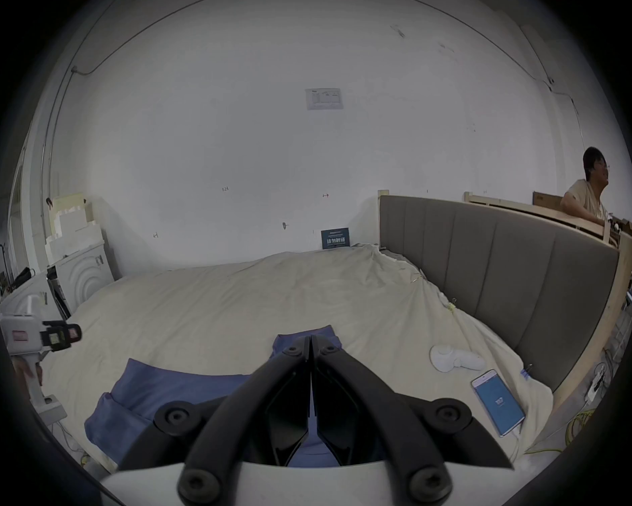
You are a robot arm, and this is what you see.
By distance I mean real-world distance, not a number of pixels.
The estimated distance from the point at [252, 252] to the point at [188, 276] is 42.3 cm.
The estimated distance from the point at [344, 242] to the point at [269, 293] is 65.9 cm.
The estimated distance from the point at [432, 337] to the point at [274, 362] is 44.5 cm.
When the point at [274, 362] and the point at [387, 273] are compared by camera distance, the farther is the point at [387, 273].
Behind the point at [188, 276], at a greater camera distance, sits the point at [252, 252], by 23.7 cm.
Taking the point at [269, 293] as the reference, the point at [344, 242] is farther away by 50.7 cm.
